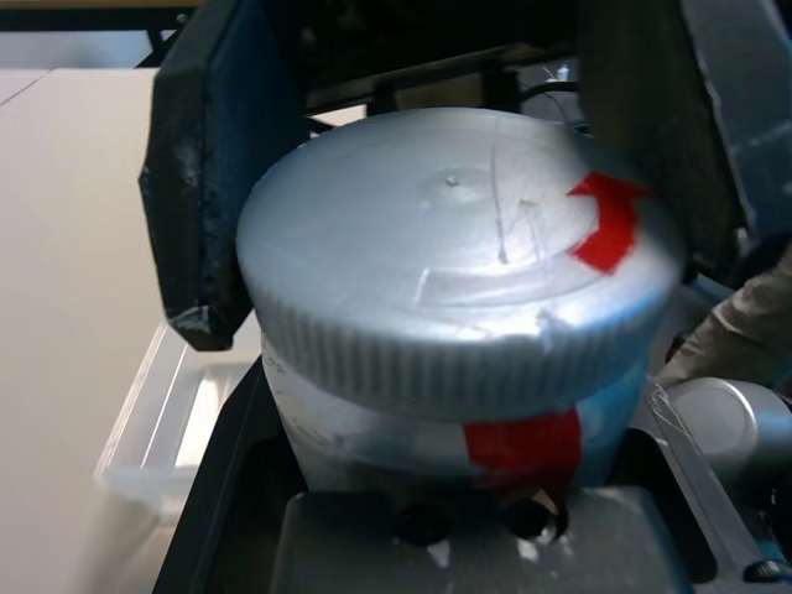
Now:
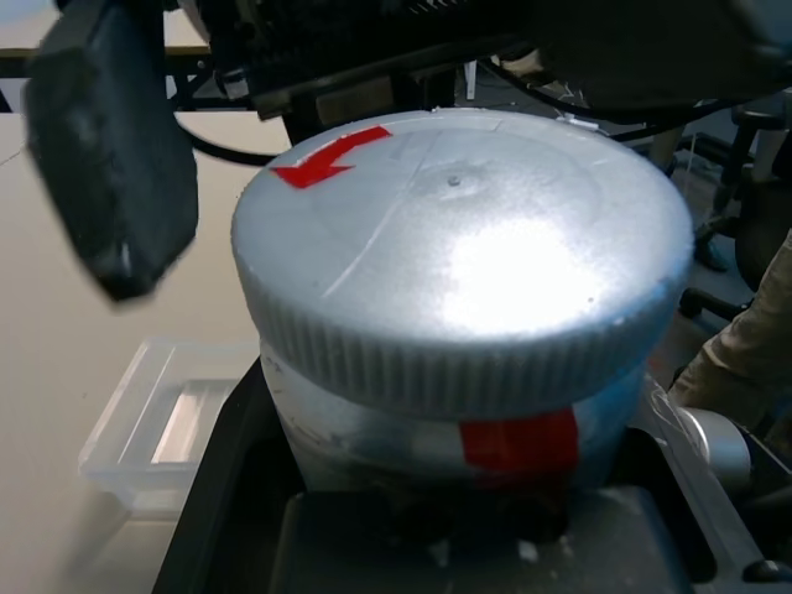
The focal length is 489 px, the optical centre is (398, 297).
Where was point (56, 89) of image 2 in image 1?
moved
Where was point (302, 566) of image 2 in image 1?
on the gripper
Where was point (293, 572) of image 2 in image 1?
on the gripper
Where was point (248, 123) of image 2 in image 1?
hidden
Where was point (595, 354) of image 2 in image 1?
on the gripper
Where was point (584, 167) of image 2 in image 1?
moved
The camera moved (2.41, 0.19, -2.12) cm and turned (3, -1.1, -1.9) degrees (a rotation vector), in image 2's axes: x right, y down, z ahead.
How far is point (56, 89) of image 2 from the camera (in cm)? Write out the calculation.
In image 1: it moved, so can't triangulate
Depth by eye: about 7.5 cm
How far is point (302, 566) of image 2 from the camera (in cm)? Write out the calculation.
In image 1: it moves with the camera, so can't triangulate
Depth by eye: about 5.8 cm
